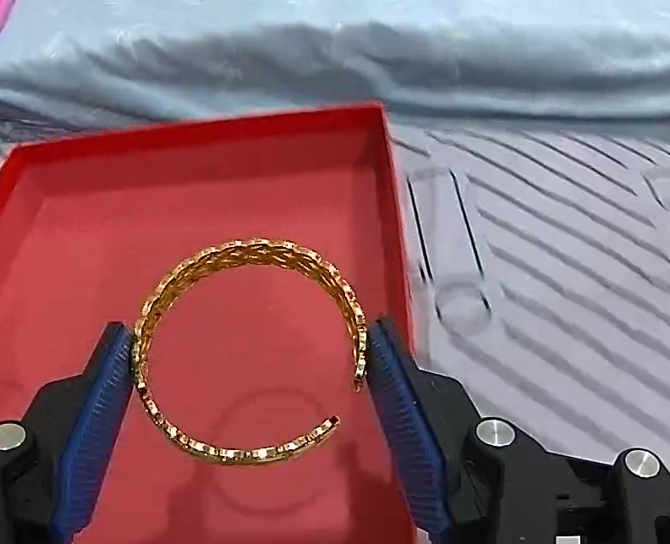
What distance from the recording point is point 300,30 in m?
0.370

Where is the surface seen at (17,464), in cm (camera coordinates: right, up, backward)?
(-4.7, -3.2, -6.7)

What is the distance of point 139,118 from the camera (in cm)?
44.1

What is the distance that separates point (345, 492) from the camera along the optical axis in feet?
0.677

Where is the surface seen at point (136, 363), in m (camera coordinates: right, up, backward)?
(-0.046, -0.022, -0.116)

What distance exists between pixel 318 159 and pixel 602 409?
0.687 ft

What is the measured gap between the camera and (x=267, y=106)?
0.423 meters

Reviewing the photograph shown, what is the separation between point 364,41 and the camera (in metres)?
0.368

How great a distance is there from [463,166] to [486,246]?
6.1 centimetres

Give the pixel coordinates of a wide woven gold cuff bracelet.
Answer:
[249, 257]

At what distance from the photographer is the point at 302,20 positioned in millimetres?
371

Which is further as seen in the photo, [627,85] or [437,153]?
[627,85]

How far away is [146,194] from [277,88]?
0.509ft

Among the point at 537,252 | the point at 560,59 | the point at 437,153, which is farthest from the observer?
the point at 560,59

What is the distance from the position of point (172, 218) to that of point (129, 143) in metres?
0.054

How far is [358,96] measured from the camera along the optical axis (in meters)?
0.407

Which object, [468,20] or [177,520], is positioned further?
[468,20]

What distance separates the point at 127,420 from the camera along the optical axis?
0.231 m
